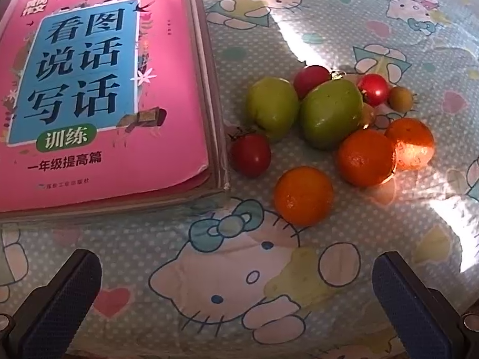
Question: Scrolling through this picture from its upper end, which of the orange at column 303, row 197 or the pink book at column 87, row 104 do you come across first?
Answer: The pink book

Question: If the arm was aimed at the pink book at column 87, row 104 but stopped at the orange at column 303, row 197, on which side of its target did it miss, left or right?
Answer: Right

Question: To guide a person at the camera from the pink book at column 87, row 104 to the orange at column 303, row 197, do I say go left or right?
Answer: Right

Question: If the picture were flipped upside down, would the pink book at column 87, row 104 be above the orange at column 303, row 197?
Answer: No

